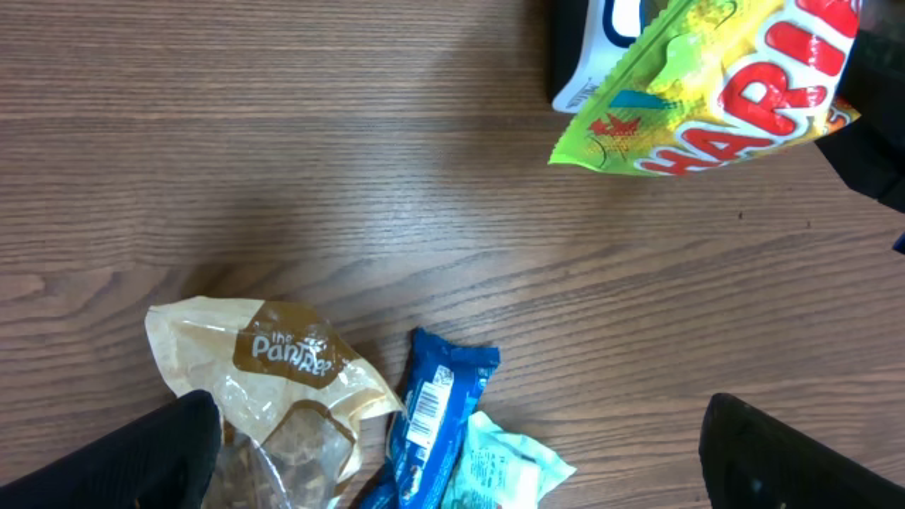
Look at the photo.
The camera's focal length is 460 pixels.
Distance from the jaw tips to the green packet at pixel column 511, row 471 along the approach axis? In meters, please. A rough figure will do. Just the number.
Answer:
0.13
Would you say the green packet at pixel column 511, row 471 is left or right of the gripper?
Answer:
right
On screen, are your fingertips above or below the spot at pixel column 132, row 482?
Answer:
above
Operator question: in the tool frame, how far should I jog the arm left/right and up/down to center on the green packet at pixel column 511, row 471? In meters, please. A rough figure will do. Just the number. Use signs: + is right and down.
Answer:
(0.04, 0.17)
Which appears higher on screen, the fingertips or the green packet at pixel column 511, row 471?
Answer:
the fingertips
